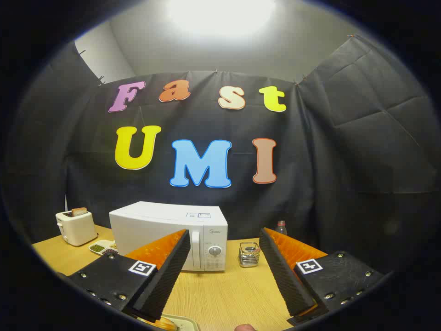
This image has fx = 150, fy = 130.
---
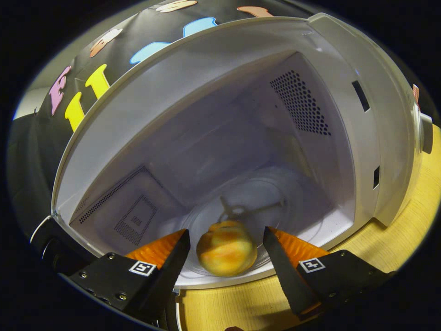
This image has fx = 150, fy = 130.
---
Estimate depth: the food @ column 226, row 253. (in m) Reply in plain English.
0.10 m.
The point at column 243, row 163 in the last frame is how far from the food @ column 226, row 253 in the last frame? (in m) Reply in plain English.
~0.21 m
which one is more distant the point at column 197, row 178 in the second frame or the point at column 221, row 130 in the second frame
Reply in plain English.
The point at column 197, row 178 in the second frame lies farther out.
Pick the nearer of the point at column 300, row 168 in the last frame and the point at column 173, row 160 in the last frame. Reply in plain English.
The point at column 300, row 168 in the last frame is closer to the camera.
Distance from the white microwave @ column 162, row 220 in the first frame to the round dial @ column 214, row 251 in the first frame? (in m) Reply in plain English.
0.19 m or so.
